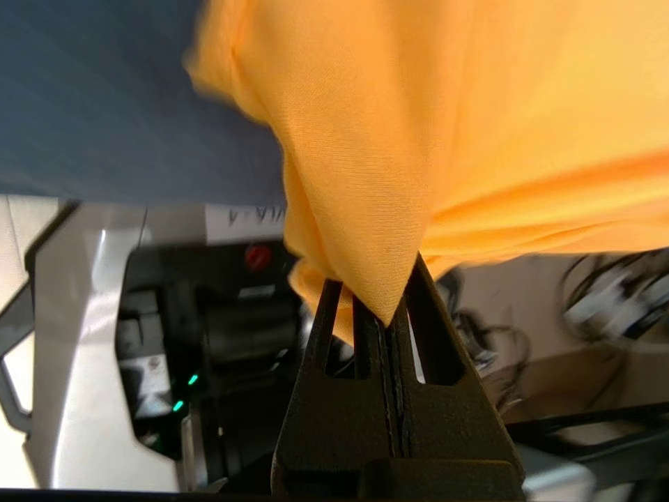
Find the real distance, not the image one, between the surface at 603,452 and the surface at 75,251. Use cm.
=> around 48.3 cm
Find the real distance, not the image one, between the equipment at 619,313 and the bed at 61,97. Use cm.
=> around 118.9 cm
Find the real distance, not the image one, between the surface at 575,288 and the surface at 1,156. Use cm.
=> around 111.8 cm
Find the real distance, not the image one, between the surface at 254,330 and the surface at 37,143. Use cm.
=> around 49.5 cm
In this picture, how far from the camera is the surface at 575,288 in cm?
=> around 102.7 cm
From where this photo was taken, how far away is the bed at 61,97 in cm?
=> around 10.7 cm
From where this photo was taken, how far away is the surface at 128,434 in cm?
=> around 54.9 cm
